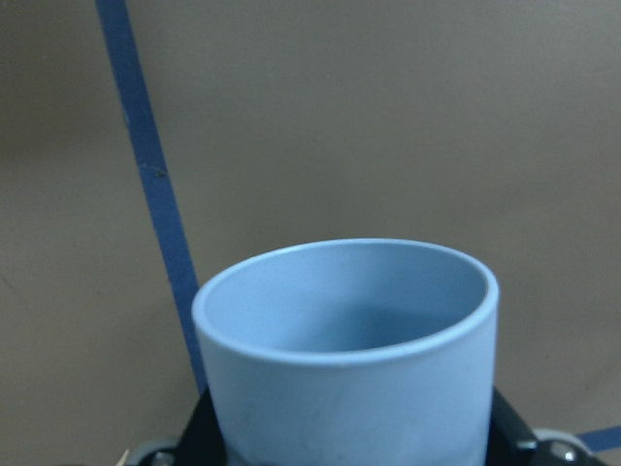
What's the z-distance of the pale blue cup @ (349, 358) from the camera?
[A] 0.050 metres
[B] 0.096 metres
[B]
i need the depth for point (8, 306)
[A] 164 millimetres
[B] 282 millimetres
[A]
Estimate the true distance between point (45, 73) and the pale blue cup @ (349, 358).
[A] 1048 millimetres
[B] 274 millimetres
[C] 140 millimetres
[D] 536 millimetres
[C]
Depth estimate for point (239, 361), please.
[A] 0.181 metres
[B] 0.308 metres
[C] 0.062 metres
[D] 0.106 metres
[D]
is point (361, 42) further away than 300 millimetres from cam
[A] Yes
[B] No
[B]
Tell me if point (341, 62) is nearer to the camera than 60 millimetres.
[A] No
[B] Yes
[A]
